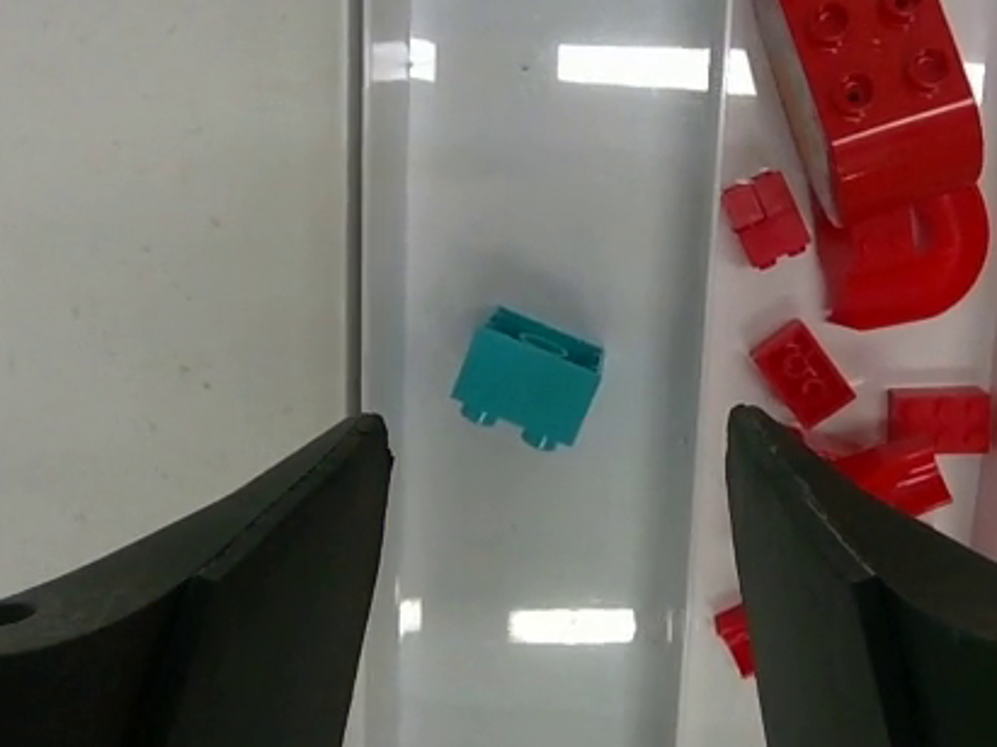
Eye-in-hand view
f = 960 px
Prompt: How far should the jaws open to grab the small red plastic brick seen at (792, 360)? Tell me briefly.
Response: About 0.6 in, judging by the image.

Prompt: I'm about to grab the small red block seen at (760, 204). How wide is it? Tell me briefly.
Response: It's about 0.6 in across.

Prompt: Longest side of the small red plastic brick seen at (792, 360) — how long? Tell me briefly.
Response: Looks like 1.0 in.

